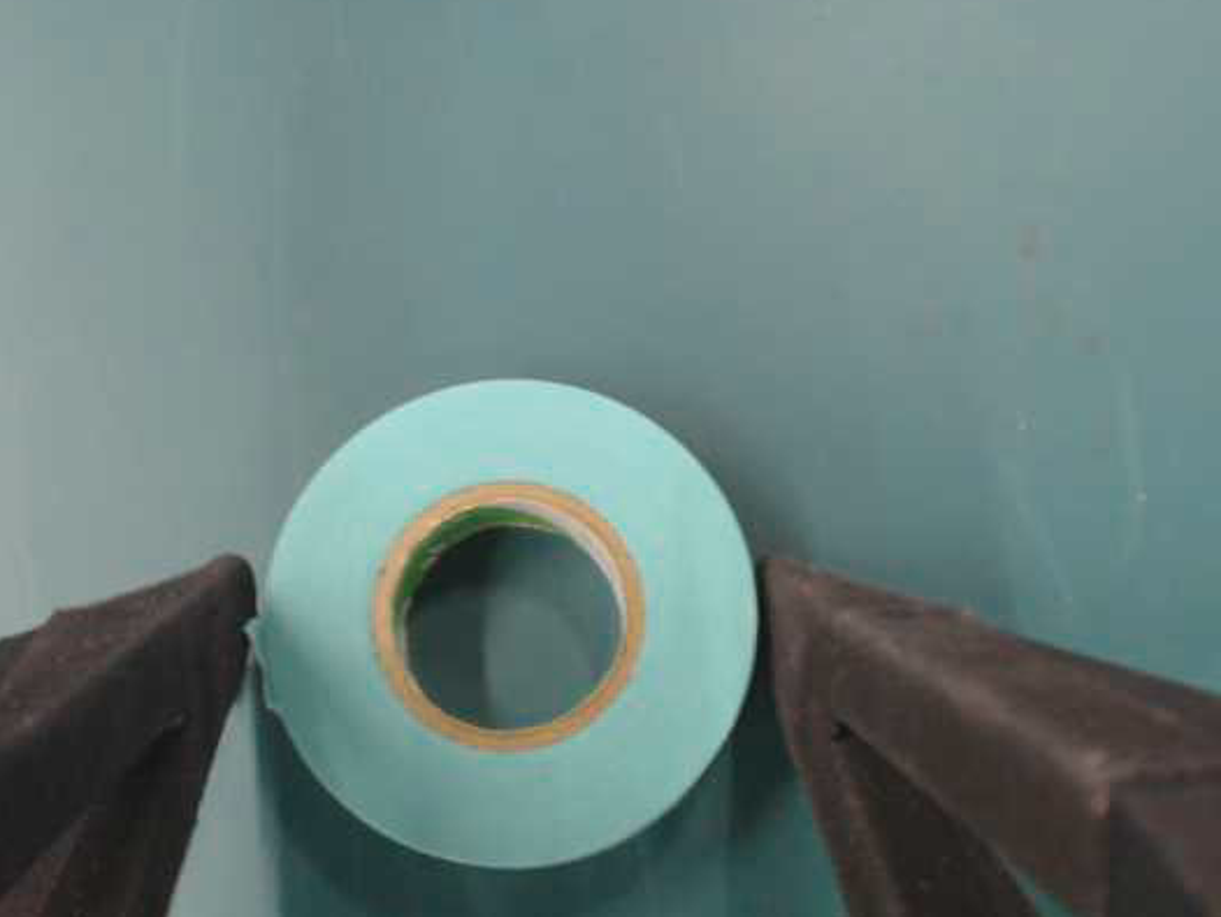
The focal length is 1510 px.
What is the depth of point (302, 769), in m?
0.173
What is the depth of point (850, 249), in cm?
18.1
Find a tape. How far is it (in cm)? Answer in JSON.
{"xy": [460, 463], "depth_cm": 16.9}
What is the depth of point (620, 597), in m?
0.165
